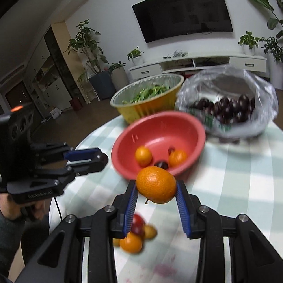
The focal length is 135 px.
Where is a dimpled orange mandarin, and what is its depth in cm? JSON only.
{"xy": [157, 185], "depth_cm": 10.1}
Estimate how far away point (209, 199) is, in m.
0.205
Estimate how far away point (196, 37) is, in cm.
137.1
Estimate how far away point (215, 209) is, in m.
0.189
